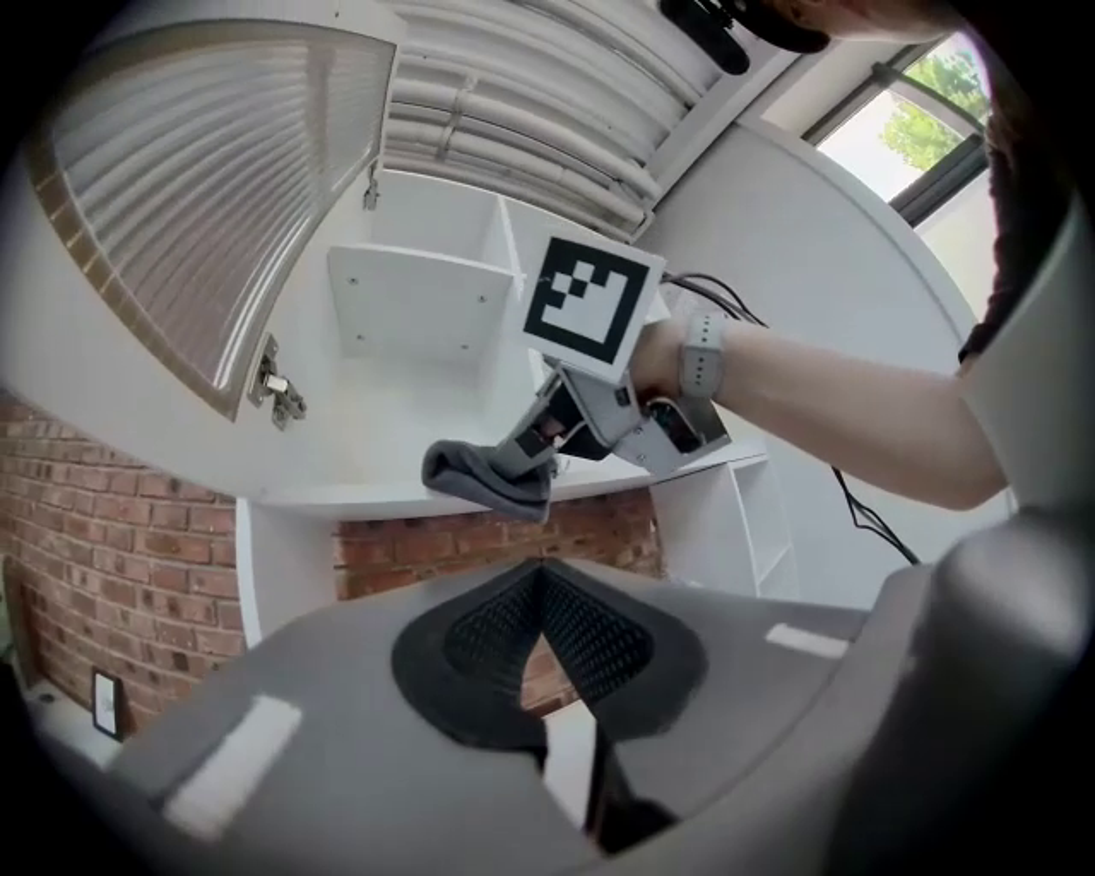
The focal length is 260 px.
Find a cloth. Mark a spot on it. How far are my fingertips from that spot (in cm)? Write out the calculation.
Where the fingertips would meet: at (561, 553), depth ≈ 11.0 cm
Cloth: at (457, 469), depth ≈ 20.5 cm
Ahead = object depth - fingertip depth = 20.5 - 11.0 = 9.5 cm
Right of the fingertips ≈ -7.9 cm
Down from the fingertips ≈ -2.5 cm
Distance = √(ahead² + right² + down²) = √(9.5² + (-7.9)² + (-2.5)²) = 12.6 cm
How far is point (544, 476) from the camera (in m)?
0.214
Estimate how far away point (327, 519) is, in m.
0.300
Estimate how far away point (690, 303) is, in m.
0.791
